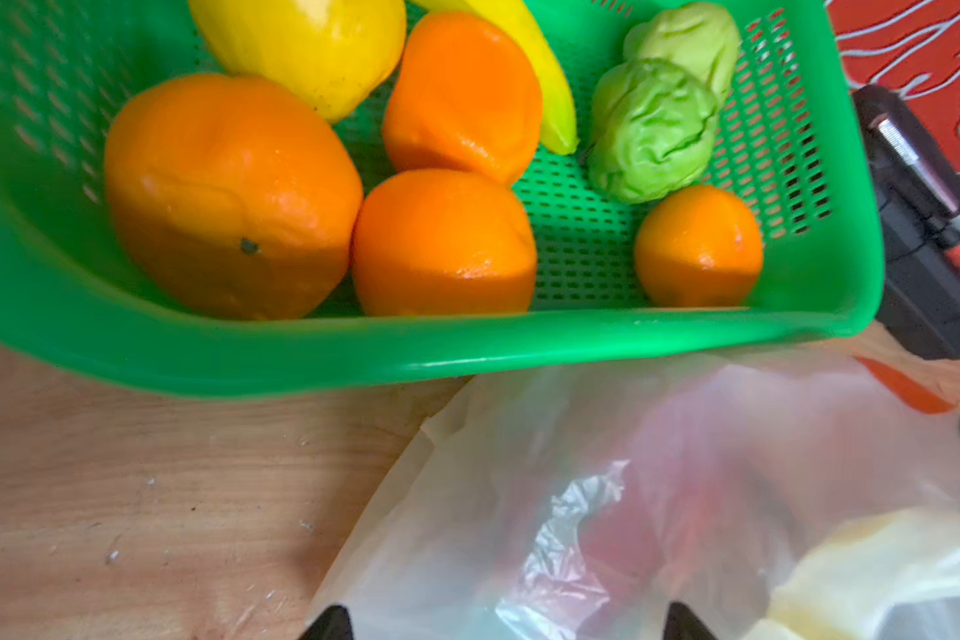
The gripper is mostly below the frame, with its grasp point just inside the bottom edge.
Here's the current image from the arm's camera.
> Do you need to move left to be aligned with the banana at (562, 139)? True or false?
false
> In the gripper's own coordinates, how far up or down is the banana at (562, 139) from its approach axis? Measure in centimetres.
up 8.7 centimetres
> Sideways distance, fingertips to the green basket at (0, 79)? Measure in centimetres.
left 12.0 centimetres
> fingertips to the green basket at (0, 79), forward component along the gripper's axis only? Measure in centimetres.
about 6.5 centimetres
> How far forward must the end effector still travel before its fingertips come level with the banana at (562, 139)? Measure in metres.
about 0.214 metres
